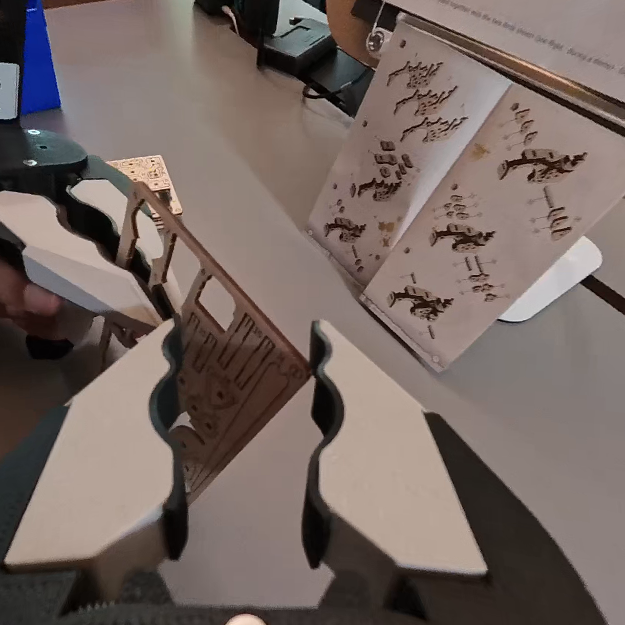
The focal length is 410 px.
Query: From the camera, how far is pixel column 263, row 58? Use centimeters. Just the number.
Result: 59
Query: How far off is pixel column 427, row 296 from whoever took this picture? Use centimeters. Just the number.
Result: 32
Query: Camera-to-pixel column 395, row 453 range? Use centimeters. Just the number.
Result: 8
Query: Nearer to camera: pixel column 180, row 210, or pixel column 118, row 229?
Result: pixel column 118, row 229
Query: Does pixel column 351, row 401 sit beyond the 4.1 centimetres mark from the camera?
Result: Yes.
Query: Depth to pixel column 560, row 76, please. Use centimeters. Just the number.
Result: 28
Query: Between pixel column 351, row 401 and pixel column 180, row 210, how far is it? Use centimeters. Just the number.
Result: 32
